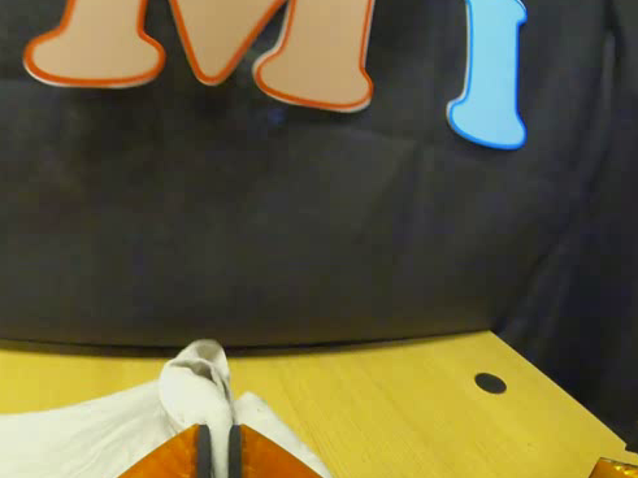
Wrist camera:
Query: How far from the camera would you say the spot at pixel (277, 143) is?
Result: 34.3 centimetres
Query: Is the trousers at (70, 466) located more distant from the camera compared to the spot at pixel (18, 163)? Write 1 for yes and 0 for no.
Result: 0
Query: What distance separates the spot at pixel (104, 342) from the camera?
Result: 37.6 centimetres
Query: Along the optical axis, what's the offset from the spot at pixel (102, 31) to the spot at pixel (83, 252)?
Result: 8.3 centimetres
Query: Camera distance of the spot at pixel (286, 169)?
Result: 35.8 centimetres
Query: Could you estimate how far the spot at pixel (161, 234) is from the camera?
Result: 33.9 centimetres
